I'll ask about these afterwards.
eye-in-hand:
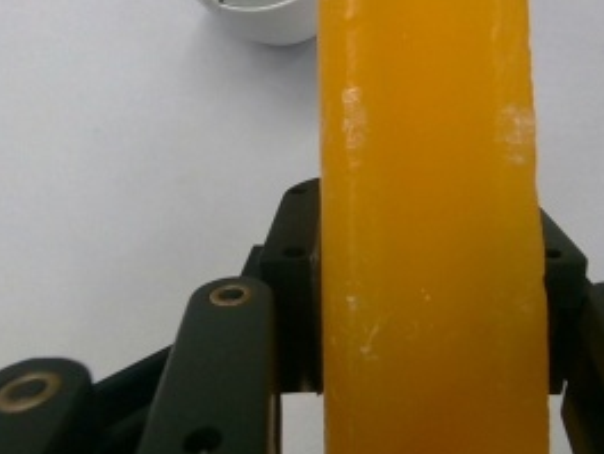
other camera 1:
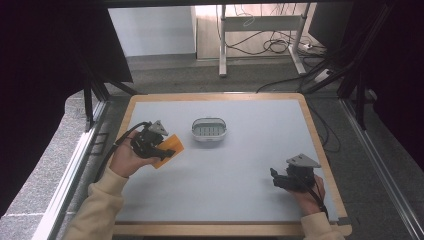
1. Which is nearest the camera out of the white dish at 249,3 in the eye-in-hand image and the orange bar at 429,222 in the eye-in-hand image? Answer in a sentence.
Between the white dish at 249,3 in the eye-in-hand image and the orange bar at 429,222 in the eye-in-hand image, the one that comes first in depth is the orange bar.
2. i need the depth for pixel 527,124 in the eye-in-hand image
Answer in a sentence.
Pixel 527,124 in the eye-in-hand image lies at roughly 7.5 centimeters from the camera.
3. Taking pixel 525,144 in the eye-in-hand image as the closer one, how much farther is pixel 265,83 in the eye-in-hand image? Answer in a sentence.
The range offset of pixel 265,83 in the eye-in-hand image beyond pixel 525,144 in the eye-in-hand image is 18.3 centimeters.
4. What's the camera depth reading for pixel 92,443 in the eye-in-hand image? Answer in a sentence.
In camera coordinates, pixel 92,443 in the eye-in-hand image has a depth of 6.5 centimeters.
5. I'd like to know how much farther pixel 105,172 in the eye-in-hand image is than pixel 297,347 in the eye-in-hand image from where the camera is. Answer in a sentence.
The depth of pixel 105,172 in the eye-in-hand image minus the depth of pixel 297,347 in the eye-in-hand image comes out to 17.4 centimeters.
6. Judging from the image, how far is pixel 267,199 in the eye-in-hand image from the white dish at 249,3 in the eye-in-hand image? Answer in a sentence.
From pixel 267,199 in the eye-in-hand image to the white dish at 249,3 in the eye-in-hand image it is 8.6 centimeters.
